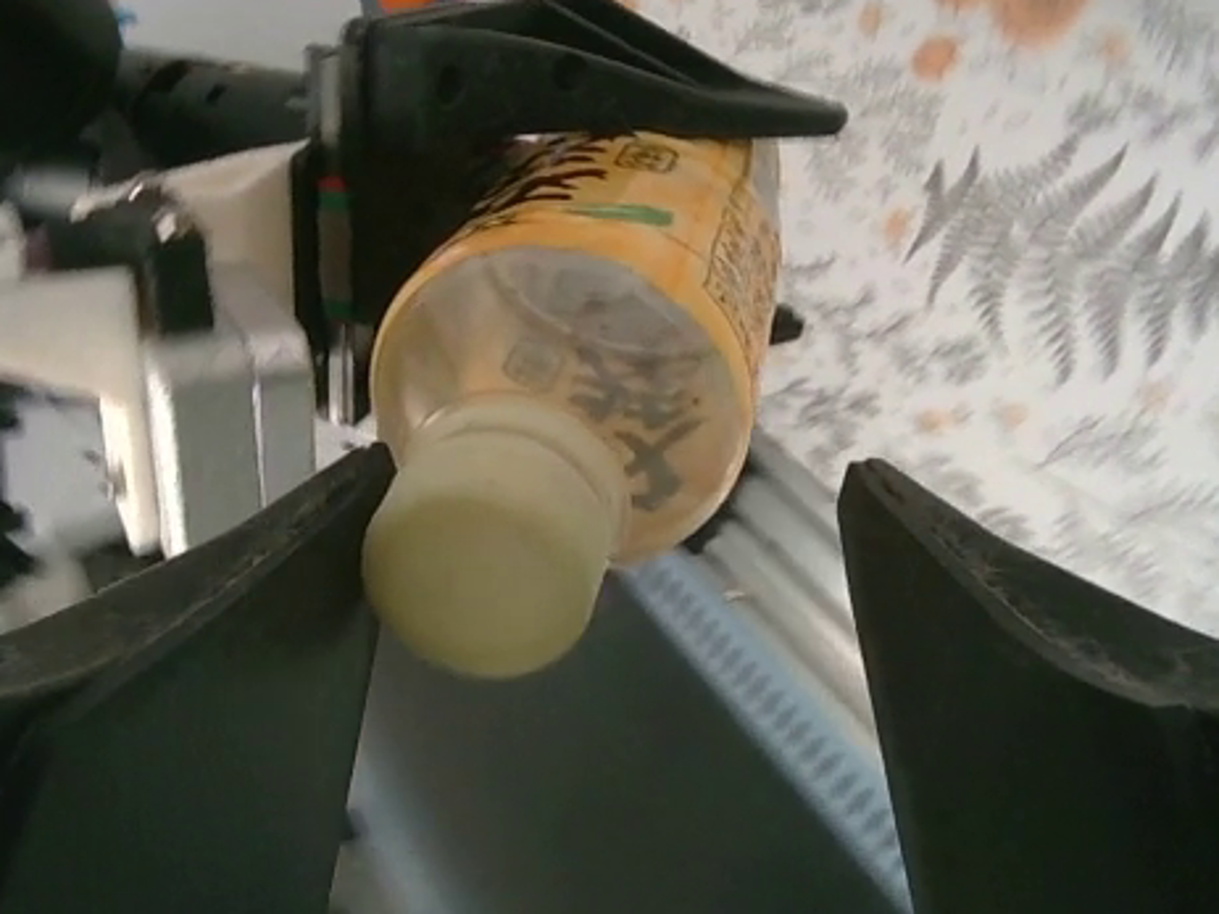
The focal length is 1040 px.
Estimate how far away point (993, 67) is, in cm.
47.2
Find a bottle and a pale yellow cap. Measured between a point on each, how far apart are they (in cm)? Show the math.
Bottle: at (567, 356), depth ~ 15.8 cm
Pale yellow cap: at (493, 536), depth ~ 12.3 cm
Difference across the image ~ 2.2 cm
Depth difference = 15.8 - 12.3 = 3.5 cm
Total distance = sqrt(difference across the image**2 + depth difference**2) = sqrt(2.2**2 + 3.5**2) = 4.1 cm
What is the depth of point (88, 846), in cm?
6.6
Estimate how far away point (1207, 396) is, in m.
0.40
